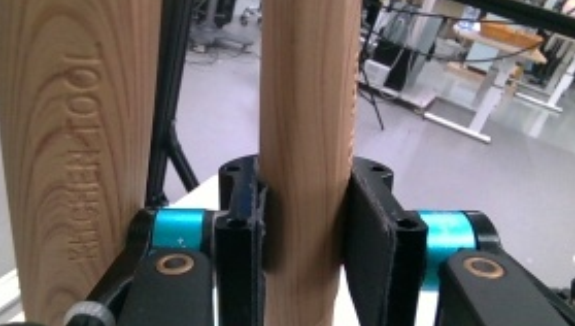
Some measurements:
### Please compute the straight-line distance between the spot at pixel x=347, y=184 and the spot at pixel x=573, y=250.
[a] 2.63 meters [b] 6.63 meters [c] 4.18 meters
a

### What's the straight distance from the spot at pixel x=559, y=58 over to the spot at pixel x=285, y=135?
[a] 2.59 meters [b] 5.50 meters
b

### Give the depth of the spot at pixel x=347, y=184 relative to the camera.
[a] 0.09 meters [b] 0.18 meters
a

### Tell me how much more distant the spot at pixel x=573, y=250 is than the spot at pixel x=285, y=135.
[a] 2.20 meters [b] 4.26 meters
a

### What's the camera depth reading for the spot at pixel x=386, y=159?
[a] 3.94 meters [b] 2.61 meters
b

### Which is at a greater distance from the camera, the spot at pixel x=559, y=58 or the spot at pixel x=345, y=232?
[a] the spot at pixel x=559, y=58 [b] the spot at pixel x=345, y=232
a

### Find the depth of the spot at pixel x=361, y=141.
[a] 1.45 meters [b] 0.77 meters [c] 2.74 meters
c

